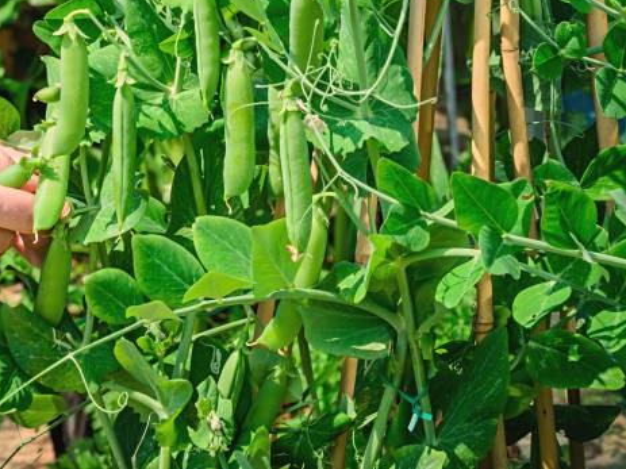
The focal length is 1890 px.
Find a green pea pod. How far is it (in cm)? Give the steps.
Location: (123, 142)
Endpoints: (122, 227), (123, 54)
Span in the image = sqrt((123 - 122)^2 + (227 - 54)^2) = 173 px
Physical span: about 8.5 cm
Depth = focal length * physical span / span in the image = 1890 * 8.5 / 173 = 92.9 cm
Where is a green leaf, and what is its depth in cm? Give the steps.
Location: (477, 400)
Endpoints: (457, 458), (502, 327)
Span in the image = sqrt((502 - 457)^2 + (458 - 327)^2) = 139 px
Physical span: about 7.0 cm
Depth = focal length * physical span / span in the image = 1890 * 7.0 / 139 = 95.2 cm
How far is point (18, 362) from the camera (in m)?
0.99
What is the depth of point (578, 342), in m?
0.95
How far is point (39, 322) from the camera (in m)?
0.99
